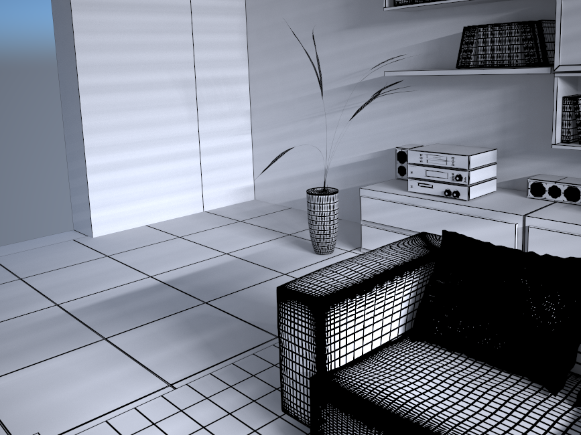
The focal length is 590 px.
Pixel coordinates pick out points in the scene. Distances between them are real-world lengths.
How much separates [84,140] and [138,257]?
1064mm

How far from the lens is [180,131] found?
5.04 meters

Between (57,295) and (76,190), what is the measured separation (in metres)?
1.43

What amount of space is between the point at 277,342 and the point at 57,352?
3.42 ft

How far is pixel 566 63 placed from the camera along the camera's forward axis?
10.2 ft

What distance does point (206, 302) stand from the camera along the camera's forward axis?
11.0 ft

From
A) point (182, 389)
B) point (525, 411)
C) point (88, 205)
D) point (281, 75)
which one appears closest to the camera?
point (525, 411)

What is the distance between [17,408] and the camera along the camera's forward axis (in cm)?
239

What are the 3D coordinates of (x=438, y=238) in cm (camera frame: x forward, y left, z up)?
(252, -62, -9)

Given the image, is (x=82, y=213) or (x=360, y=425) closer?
(x=360, y=425)

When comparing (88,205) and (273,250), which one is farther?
(88,205)

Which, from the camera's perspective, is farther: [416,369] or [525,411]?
[416,369]

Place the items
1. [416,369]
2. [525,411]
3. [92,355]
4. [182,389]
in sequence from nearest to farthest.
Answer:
[525,411] < [416,369] < [182,389] < [92,355]

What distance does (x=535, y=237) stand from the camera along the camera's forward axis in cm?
315

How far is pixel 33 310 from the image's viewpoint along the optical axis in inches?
131

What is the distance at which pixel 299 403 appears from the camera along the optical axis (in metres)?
2.09

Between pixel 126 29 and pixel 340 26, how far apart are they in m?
1.69

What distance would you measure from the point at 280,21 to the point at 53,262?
8.85ft

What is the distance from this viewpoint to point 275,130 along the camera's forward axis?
5326 mm

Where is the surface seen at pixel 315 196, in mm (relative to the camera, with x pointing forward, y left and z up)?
(3916, -168, 142)

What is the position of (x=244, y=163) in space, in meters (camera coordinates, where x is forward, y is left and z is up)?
(5.59, 0.44, 0.51)

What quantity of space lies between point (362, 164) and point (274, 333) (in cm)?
207

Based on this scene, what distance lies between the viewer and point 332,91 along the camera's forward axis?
15.5ft
